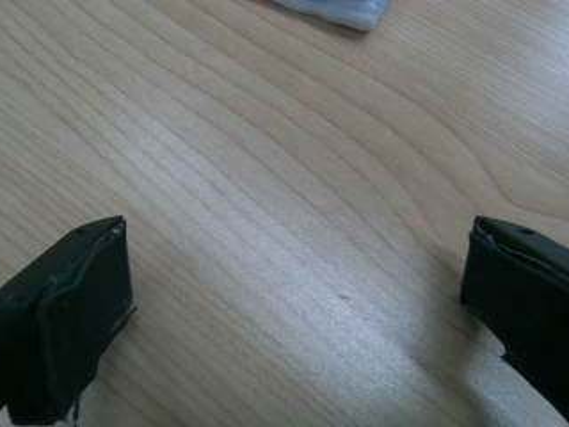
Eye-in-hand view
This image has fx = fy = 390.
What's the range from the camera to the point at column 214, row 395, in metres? 0.091 m
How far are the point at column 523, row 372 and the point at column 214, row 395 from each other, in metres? 0.065 m
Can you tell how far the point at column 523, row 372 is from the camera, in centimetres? 7.5 cm
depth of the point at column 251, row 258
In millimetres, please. 105 mm
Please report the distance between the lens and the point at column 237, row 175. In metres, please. 0.115 m
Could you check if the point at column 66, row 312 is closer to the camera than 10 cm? yes
